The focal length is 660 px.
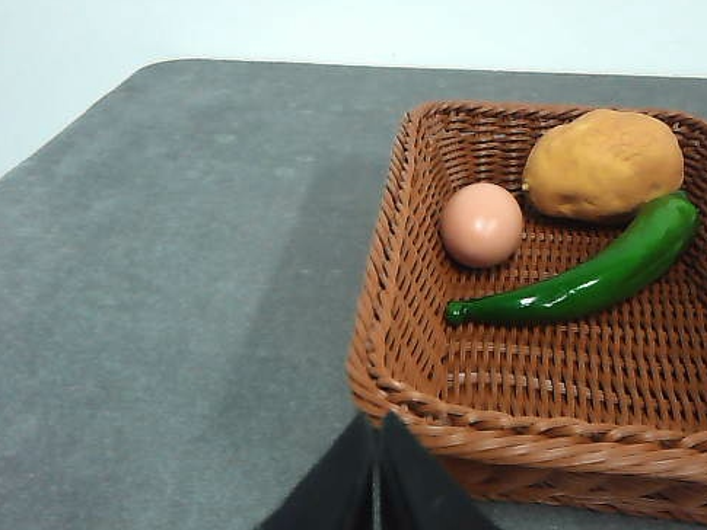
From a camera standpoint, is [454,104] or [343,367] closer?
[343,367]

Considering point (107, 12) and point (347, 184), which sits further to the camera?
point (107, 12)

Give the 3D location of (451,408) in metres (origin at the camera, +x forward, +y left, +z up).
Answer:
(0.200, -0.030, -0.044)

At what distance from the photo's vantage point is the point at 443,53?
701 millimetres

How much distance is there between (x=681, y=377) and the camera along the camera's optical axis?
29.1 centimetres

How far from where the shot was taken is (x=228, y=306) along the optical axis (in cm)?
35.0

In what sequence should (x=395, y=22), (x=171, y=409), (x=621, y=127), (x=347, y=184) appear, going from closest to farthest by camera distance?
(x=171, y=409) < (x=621, y=127) < (x=347, y=184) < (x=395, y=22)

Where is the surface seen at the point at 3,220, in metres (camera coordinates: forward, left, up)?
(0.425, 0.218, 0.028)

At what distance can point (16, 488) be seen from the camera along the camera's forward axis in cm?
25.3

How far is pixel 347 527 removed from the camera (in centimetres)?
8.8

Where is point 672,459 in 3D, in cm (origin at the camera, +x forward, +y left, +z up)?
(18.6, -9.1, -5.6)

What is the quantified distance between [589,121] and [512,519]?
9.33 inches

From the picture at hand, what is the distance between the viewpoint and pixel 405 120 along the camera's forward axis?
0.409 meters

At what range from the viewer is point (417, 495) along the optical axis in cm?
9.0

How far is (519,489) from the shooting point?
0.232 metres

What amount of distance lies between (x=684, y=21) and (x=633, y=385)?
0.529 meters

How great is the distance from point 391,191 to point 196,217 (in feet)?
0.519

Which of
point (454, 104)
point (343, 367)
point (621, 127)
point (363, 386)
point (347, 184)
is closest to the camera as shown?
point (363, 386)

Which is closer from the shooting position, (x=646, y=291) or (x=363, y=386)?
(x=363, y=386)

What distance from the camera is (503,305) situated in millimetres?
302

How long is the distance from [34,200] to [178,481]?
272 millimetres

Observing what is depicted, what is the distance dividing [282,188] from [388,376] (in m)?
0.278

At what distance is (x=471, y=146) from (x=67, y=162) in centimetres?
29.5
